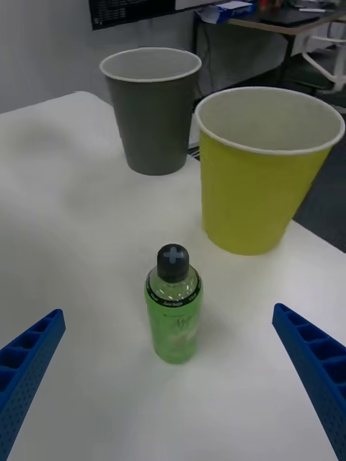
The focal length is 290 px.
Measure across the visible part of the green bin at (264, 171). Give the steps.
True span ≈ 27.4 cm
Edge pixels: (204, 230), (288, 90)
Span in the image = √((288 - 204)² + (230 - 90)²) = 163 px
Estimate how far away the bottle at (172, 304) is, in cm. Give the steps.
True span ≈ 5.7 cm
Edge pixels: (146, 304), (201, 304)
Span in the image = 201 - 146 = 55 px
Depth = focal length × true span / span in the image = 290 × 5.7 / 55 = 30.1 cm
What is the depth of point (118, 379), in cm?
37.6
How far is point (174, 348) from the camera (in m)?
0.345
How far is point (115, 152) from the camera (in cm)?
76.7
